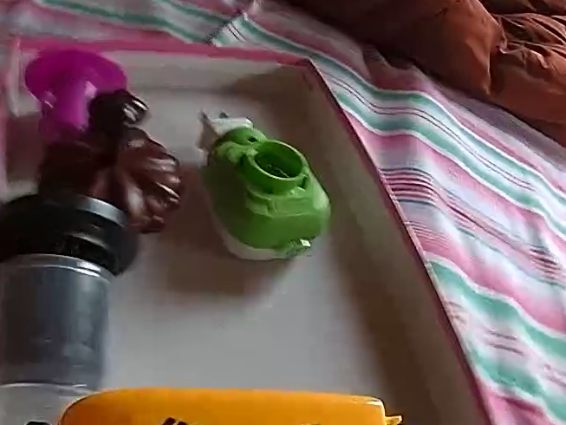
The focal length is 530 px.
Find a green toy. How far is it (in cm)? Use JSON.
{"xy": [269, 196], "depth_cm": 22.5}
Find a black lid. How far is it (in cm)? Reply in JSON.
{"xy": [61, 231], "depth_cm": 17.3}
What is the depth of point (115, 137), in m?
0.202
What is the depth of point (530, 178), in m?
0.388
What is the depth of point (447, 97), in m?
0.419
